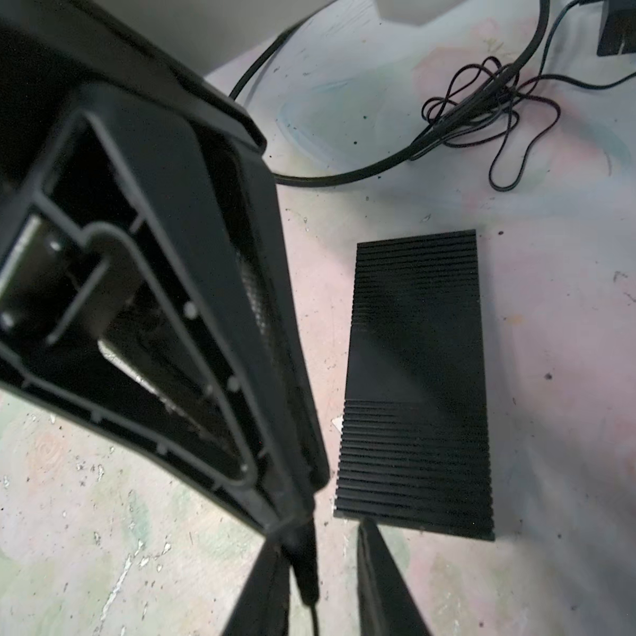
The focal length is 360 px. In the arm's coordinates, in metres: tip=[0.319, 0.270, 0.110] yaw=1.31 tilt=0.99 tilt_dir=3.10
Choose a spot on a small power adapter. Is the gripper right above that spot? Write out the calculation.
Small power adapter: pixel (635, 20)
Going straight down, the gripper lands at: (314, 537)
Gap right in the picture ≈ 0.187 m
Gap up in the picture ≈ 0.260 m
Picture right, in the arm's axes = (cos(yaw), sin(yaw)) = (cos(1.31), sin(1.31)) = (0.258, 0.966)
Picture up, in the arm's axes = (-sin(yaw), cos(yaw)) = (-0.966, 0.258)
Move = gap right × picture right + gap up × picture up = 0.187 × (0.258, 0.966) + 0.260 × (-0.966, 0.258) = (-0.203, 0.248) m
Goal = tip + move = (0.319, 0.270) + (-0.203, 0.248) = (0.116, 0.518) m
Length of the move = √((-0.203)² + 0.248²) = 0.320 m
Lined up (within 0.02 m)? 0.320 ≥ 0.02, so no
